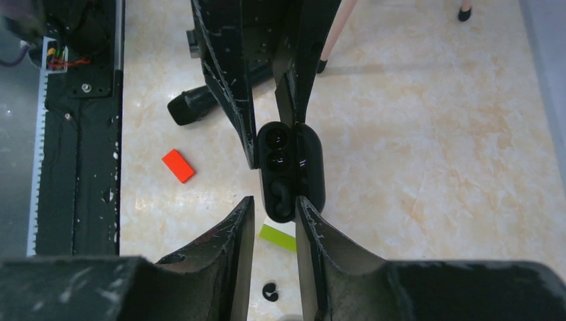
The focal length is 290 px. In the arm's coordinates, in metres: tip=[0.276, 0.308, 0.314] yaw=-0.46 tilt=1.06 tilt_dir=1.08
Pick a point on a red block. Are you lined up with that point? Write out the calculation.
Red block: at (173, 160)
Going straight down, the gripper lands at: (273, 205)
Error right in the picture ≈ -0.147 m
Error up in the picture ≈ 0.079 m
Picture right, in the arm's axes = (cos(yaw), sin(yaw)) = (cos(-0.46), sin(-0.46)) = (0.896, -0.444)
Picture up, in the arm's axes = (-sin(yaw), cos(yaw)) = (0.444, 0.896)
Move = error right * picture right + error up * picture up = -0.147 * (0.896, -0.444) + 0.079 * (0.444, 0.896) = (-0.097, 0.136) m
Target = tip + move = (0.276, 0.308) + (-0.097, 0.136) = (0.179, 0.444) m
Distance to move = sqrt((-0.097)^2 + 0.136^2) = 0.167 m
Lined up (within 0.02 m)? 0.167 >= 0.02, so no
